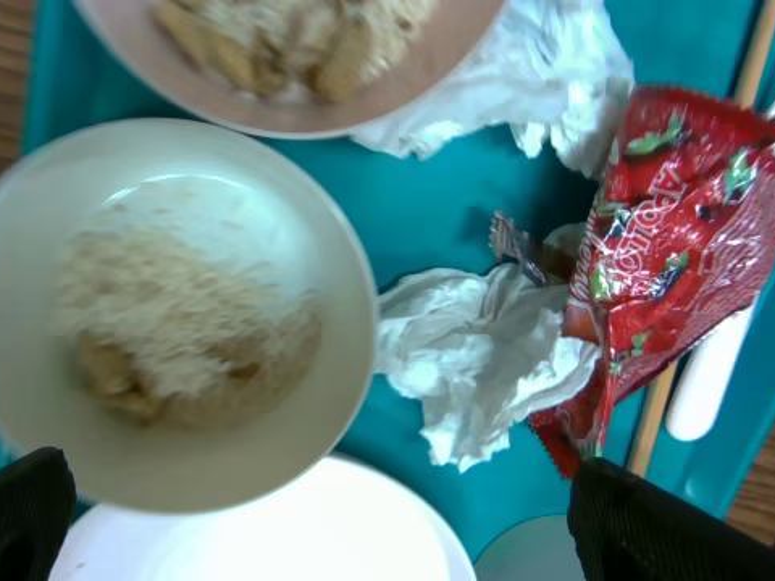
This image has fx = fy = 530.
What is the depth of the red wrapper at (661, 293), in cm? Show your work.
Physical span ~ 5.0 cm
Edge pixels: (575, 263), (727, 316)
Span in pixels = sqrt((727 - 575)**2 + (316 - 263)**2) = 161 px
Distance from the camera = focal length * physical span / span in pixels = 530 * 5.0 / 161 = 16.5 cm
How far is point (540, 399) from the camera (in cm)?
16.4
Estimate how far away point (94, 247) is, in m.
0.178
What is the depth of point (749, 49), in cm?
18.5
